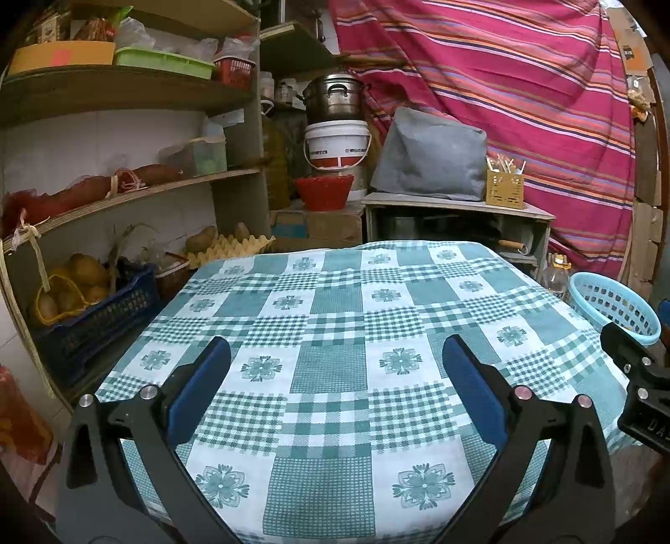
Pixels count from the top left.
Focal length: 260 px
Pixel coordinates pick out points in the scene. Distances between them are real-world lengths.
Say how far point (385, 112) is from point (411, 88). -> roughly 20.0 cm
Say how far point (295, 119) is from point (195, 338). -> roughly 118.2 cm
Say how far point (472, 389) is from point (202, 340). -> roughly 35.0 cm
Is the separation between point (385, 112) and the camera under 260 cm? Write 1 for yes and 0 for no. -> 1
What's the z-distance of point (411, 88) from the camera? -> roughly 100.2 cm
